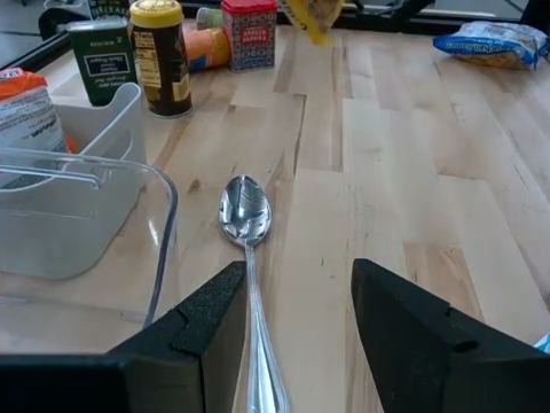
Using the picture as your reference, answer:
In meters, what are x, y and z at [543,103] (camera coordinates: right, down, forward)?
(0.332, -0.127, 0.463)

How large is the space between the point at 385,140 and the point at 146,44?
25.7cm

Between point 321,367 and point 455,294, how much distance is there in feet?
0.349

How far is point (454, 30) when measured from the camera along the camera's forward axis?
0.637m

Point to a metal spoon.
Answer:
[245,218]

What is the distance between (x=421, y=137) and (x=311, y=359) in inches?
10.91

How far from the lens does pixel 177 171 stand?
1.091 feet

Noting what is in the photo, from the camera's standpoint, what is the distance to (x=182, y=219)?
0.943 ft

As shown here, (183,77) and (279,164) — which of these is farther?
(183,77)

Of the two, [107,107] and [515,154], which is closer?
[107,107]

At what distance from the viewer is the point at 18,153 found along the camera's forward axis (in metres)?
0.210

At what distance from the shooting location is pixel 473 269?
262 mm

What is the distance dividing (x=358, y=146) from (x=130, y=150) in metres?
0.217

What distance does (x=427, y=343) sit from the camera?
0.066 metres

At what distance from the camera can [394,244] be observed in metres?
0.276

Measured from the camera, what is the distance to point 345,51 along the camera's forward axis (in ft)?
1.885

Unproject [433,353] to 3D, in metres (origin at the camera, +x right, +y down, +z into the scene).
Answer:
(0.027, 0.025, 0.064)

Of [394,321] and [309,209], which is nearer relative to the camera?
[394,321]
